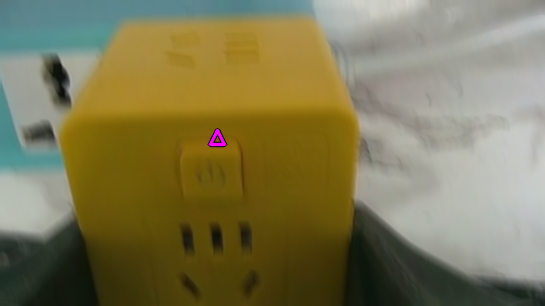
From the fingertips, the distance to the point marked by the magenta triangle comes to 5.1cm.
